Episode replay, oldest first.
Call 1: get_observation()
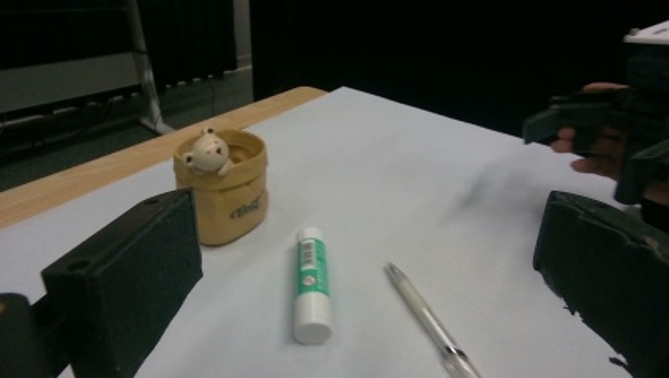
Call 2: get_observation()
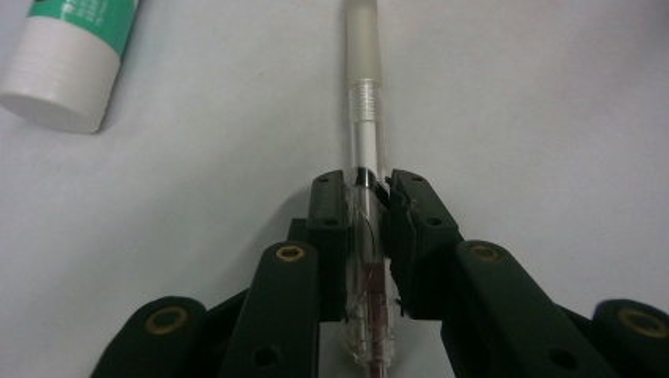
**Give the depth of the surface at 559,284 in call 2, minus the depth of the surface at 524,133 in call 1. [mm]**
-228 mm.

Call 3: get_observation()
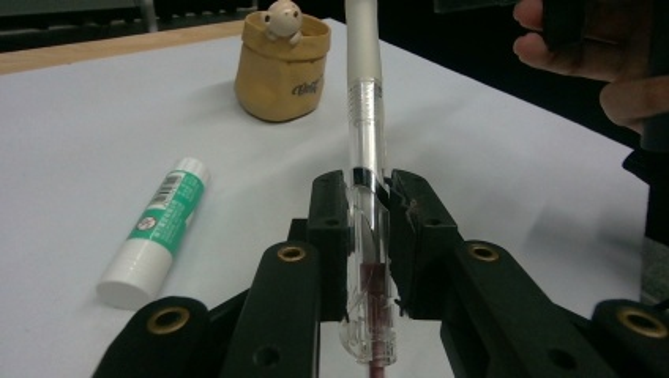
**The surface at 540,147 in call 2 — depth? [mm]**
Approximately 114 mm.

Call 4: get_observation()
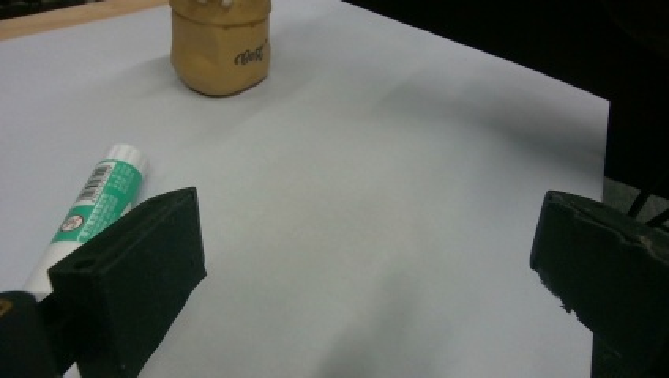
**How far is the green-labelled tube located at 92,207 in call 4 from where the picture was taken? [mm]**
Approximately 166 mm.

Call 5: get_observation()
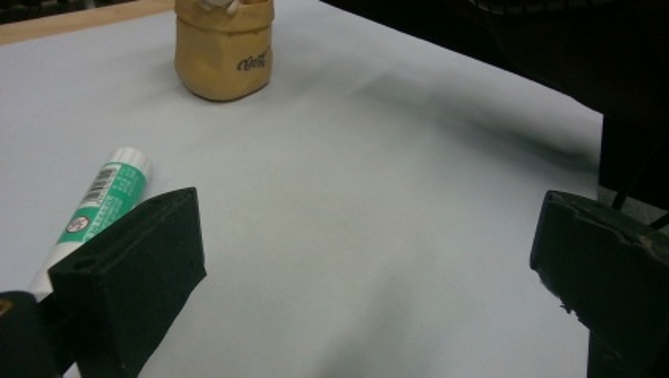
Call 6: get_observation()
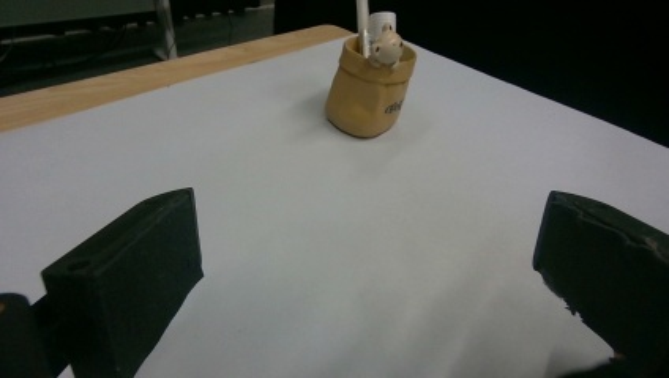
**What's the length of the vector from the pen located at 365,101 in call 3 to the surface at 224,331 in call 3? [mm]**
Approximately 64 mm.

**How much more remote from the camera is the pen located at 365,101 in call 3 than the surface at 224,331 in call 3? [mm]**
Approximately 27 mm.

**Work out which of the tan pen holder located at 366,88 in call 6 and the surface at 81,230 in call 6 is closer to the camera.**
The surface at 81,230 in call 6.

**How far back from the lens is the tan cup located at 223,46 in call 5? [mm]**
Approximately 260 mm.

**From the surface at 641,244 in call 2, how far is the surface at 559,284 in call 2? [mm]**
Approximately 30 mm.

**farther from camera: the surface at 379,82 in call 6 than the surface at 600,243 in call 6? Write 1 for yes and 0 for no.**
1

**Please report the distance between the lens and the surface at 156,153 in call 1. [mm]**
Approximately 459 mm.

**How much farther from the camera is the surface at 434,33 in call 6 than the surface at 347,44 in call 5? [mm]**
697 mm.

